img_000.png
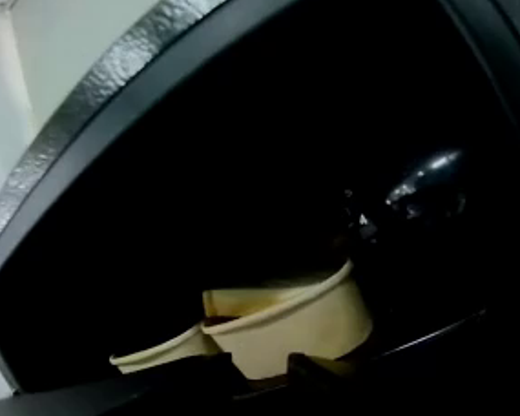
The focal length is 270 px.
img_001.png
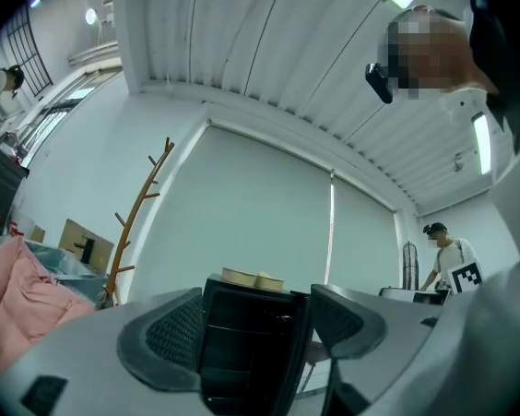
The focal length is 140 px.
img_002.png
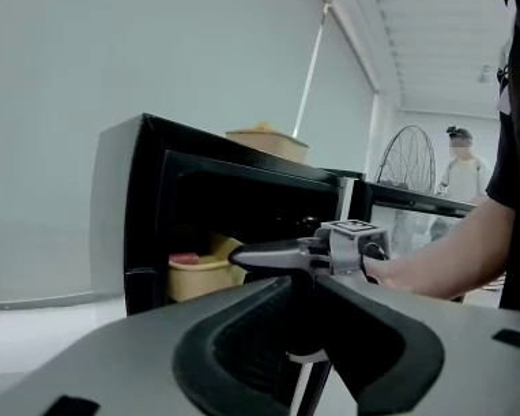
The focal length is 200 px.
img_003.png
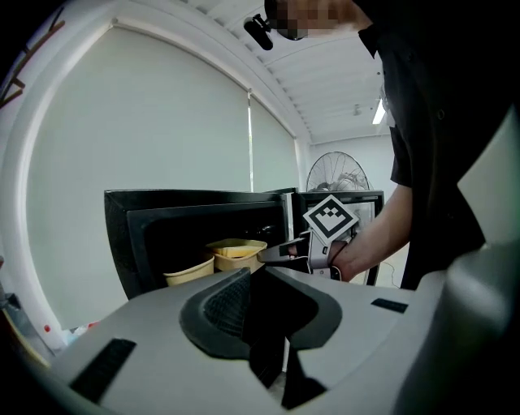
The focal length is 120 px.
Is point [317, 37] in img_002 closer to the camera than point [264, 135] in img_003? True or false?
True
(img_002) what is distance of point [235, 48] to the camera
823 mm
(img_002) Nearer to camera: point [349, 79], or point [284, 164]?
Point [284, 164]
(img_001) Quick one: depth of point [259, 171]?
1455 mm
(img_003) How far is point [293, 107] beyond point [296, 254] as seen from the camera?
1762 mm
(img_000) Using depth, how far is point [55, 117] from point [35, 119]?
1279 mm
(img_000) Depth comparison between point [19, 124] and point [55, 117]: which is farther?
Point [19, 124]
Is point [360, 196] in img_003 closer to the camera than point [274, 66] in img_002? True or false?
True
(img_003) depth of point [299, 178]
2727 mm
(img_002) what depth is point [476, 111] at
1918 mm
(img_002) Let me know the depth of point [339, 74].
1534 mm
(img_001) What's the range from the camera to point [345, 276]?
1311 mm
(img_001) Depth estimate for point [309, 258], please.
1254 mm
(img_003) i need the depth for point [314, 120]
2367 mm
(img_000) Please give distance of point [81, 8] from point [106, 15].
169 mm
